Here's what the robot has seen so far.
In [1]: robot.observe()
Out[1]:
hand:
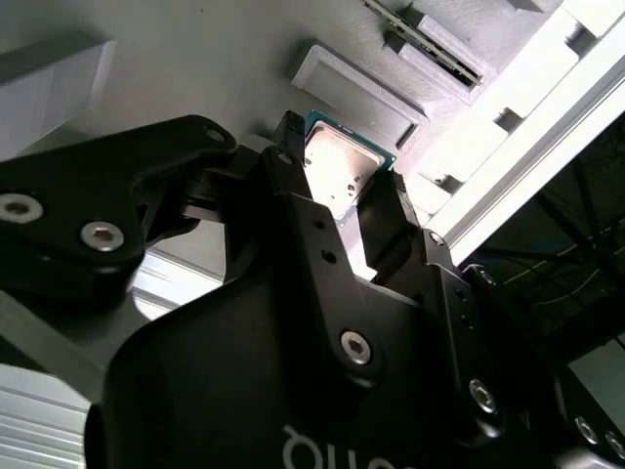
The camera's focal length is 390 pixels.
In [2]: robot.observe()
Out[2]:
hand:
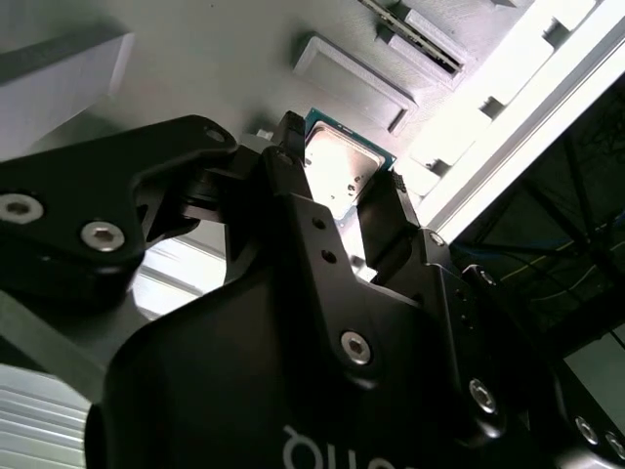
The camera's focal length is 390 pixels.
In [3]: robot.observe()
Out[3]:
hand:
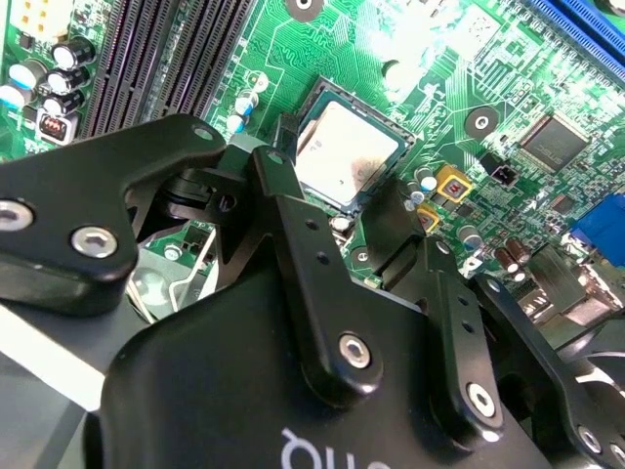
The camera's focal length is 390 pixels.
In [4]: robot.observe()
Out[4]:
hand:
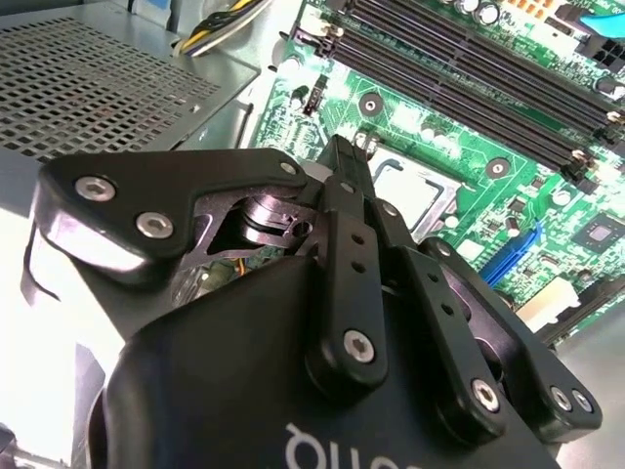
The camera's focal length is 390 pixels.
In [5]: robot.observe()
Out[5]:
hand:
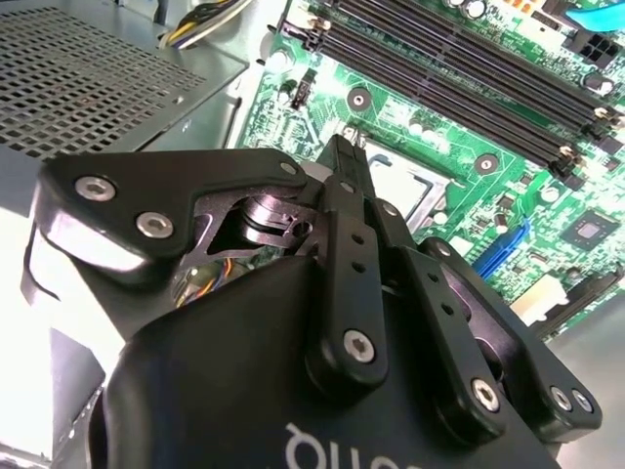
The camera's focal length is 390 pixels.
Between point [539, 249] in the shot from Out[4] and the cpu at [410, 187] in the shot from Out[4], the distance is 4in.
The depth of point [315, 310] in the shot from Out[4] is 3in.
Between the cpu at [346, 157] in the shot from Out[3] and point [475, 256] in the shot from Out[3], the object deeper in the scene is point [475, 256] in the shot from Out[3].
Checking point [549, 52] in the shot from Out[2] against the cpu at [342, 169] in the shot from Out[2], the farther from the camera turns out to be point [549, 52] in the shot from Out[2].
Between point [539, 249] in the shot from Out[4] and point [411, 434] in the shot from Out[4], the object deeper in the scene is point [539, 249] in the shot from Out[4].
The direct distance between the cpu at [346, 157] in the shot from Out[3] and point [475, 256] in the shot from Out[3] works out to 3in.
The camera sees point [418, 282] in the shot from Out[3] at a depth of 4in.
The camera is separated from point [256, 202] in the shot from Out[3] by 4in.
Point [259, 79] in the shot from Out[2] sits 7in from the camera.
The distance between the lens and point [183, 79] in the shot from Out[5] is 6in.
